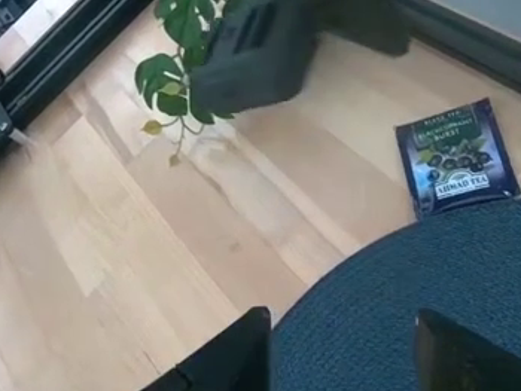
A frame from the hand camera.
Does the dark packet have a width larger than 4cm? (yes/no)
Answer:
yes
